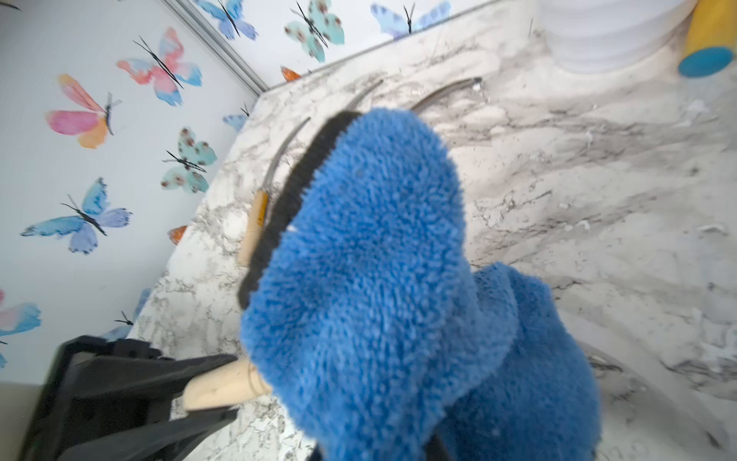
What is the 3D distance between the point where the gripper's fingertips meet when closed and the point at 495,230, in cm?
17.5

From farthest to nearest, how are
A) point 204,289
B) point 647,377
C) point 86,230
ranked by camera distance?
1. point 86,230
2. point 204,289
3. point 647,377

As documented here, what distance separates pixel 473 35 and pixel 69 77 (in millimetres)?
703

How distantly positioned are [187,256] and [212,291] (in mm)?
157

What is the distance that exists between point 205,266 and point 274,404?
11.81 inches

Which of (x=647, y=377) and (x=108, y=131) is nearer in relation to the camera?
(x=647, y=377)

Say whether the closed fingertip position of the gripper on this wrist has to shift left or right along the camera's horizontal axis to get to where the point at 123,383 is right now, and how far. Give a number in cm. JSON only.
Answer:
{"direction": "left", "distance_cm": 15.0}

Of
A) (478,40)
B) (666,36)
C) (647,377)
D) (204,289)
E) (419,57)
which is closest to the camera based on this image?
(647,377)

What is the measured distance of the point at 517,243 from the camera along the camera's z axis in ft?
0.697

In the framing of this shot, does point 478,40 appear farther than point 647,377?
Yes

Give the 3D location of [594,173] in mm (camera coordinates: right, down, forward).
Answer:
(178, -41, 204)

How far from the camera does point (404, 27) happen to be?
466 mm

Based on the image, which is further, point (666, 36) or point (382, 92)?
point (382, 92)

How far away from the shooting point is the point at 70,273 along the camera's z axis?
1.611 feet

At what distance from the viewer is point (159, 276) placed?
0.595m

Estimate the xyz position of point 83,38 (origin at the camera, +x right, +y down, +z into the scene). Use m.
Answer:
(-0.534, -0.331, 0.479)

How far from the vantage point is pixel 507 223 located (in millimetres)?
224

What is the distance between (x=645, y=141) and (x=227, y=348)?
47.7 centimetres

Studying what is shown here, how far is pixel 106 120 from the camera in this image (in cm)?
51.4

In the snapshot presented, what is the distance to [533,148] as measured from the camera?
0.239 meters

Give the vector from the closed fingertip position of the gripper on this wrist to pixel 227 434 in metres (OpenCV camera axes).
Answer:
(-0.163, 0.162, 0.190)

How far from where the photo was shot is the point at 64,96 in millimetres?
470

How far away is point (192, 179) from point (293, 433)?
611mm

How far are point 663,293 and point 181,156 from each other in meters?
0.804

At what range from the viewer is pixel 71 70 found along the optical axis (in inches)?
18.60

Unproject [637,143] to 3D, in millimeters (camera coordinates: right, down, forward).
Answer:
(206, -61, 197)

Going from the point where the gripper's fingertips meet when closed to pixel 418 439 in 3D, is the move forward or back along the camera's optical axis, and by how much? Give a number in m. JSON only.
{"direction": "back", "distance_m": 0.043}
